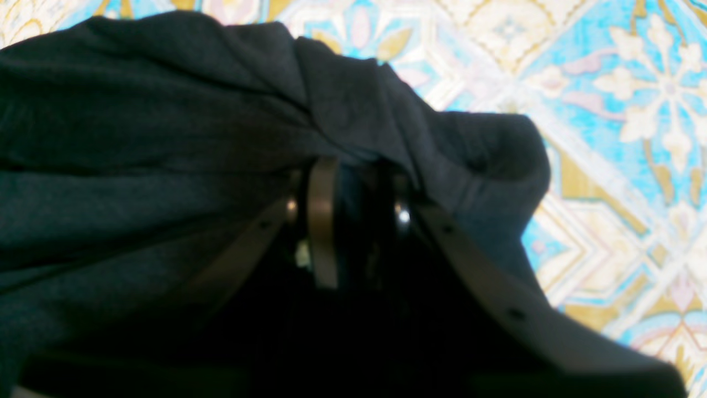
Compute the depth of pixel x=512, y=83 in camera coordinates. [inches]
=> 4.8
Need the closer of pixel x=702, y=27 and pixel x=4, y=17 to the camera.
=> pixel x=702, y=27
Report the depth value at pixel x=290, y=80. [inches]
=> 4.7
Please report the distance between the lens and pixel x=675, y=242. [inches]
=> 4.2
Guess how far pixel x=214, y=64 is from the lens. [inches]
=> 4.8
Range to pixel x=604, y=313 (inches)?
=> 4.1
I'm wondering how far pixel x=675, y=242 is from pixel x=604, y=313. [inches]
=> 1.4
